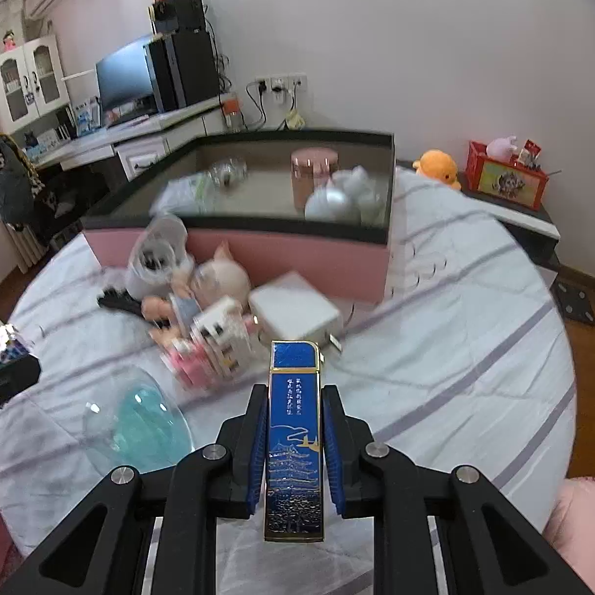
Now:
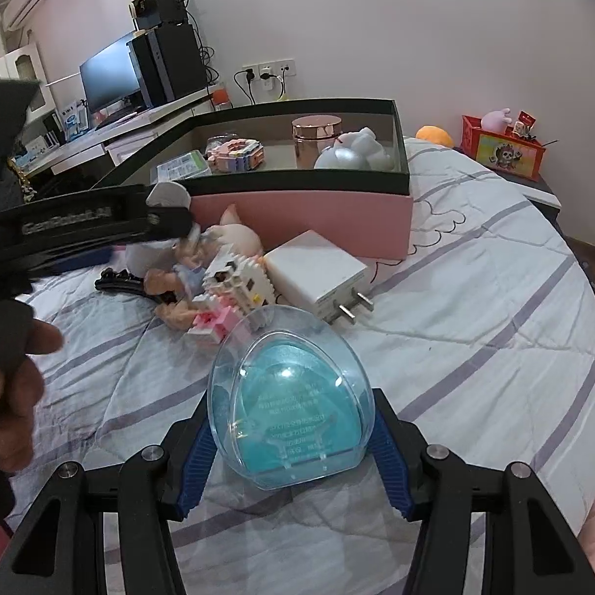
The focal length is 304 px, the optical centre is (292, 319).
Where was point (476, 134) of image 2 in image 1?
[480, 160]
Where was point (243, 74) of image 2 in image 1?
[256, 86]
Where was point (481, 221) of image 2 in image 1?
[461, 266]
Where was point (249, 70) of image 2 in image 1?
[262, 82]
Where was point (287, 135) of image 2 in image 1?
[288, 164]
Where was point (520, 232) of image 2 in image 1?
[499, 278]
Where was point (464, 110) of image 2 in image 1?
[471, 135]
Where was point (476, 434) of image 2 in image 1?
hidden
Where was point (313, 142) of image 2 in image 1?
[310, 177]
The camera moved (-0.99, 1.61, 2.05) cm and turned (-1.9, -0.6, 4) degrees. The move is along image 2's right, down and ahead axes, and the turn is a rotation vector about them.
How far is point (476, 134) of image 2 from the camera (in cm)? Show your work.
In image 1: (480, 160)
Lens distortion: too large to triangulate
Depth: about 80.8 cm
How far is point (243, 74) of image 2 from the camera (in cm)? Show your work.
In image 1: (256, 86)
Lens distortion: too large to triangulate
Depth: about 105.3 cm
